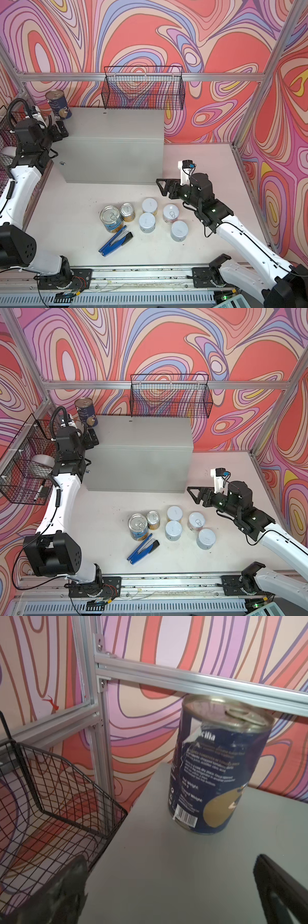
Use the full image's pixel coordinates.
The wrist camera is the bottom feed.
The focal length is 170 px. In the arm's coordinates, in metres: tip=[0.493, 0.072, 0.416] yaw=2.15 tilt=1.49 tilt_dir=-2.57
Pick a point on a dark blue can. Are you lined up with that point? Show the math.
Dark blue can: pixel (216, 775)
Going straight down, the gripper lands at: (159, 910)
Error right in the picture ≈ 0.034 m
Error up in the picture ≈ 0.055 m
Picture right, in the arm's axes = (cos(yaw), sin(yaw)) = (cos(2.15), sin(2.15)) = (-0.547, 0.837)
Picture up, in the arm's axes = (-sin(yaw), cos(yaw)) = (-0.837, -0.547)
Move = error right * picture right + error up * picture up = 0.034 * (-0.547, 0.837) + 0.055 * (-0.837, -0.547) = (-0.065, -0.002) m
New position = tip + move = (0.493, 0.072) + (-0.065, -0.002) = (0.428, 0.070) m
Length of the move = sqrt((-0.065)^2 + (-0.002)^2) = 0.065 m
Lined up (within 0.02 m)? 0.065 >= 0.02, so no
